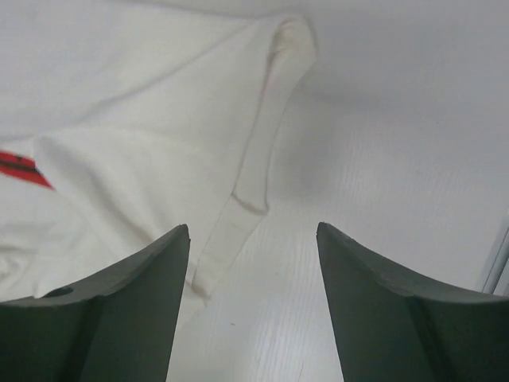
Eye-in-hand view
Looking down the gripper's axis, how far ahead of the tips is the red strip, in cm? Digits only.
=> 15.5
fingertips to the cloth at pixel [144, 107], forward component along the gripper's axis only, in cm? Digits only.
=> 16.9
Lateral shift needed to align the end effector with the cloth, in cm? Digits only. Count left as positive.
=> +10.4
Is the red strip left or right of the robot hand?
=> left
